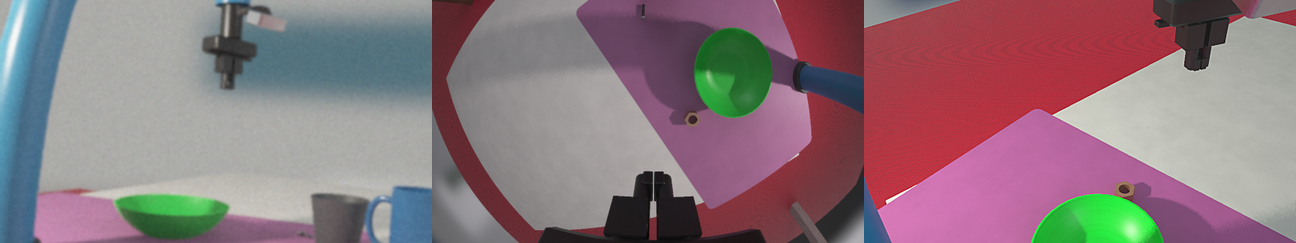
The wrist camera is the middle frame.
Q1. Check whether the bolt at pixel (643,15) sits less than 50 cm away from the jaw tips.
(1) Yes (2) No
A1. 1

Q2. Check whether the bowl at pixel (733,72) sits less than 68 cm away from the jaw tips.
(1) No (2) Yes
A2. 2

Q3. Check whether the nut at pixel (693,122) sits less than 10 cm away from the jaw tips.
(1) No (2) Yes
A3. 1

